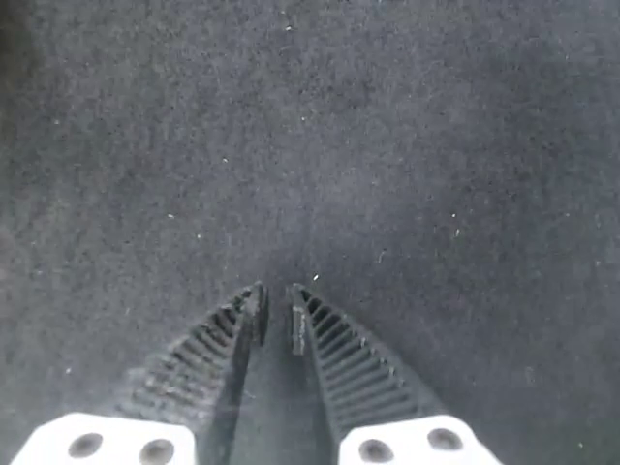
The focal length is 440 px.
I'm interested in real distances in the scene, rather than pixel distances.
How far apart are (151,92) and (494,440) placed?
0.150 m

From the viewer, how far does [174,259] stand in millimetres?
132

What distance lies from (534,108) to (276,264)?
9.7cm

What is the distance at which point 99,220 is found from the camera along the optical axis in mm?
133

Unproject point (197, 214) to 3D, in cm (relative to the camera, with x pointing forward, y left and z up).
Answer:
(13.4, 3.3, 0.4)

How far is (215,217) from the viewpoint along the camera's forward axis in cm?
13.4

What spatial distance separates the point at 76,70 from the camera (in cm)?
13.5

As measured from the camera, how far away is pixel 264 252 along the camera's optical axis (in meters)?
0.134

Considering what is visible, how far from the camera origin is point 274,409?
0.130m

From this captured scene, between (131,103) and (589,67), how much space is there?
0.148 m

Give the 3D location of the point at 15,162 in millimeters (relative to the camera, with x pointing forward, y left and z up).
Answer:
(133, 87, 19)

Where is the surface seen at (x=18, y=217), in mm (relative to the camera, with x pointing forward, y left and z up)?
(132, 85, 3)

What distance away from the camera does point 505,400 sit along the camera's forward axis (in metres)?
0.136

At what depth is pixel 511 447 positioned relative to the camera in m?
0.135

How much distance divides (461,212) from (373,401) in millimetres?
73

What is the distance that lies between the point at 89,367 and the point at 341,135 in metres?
0.103

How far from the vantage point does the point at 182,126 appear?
0.447 ft
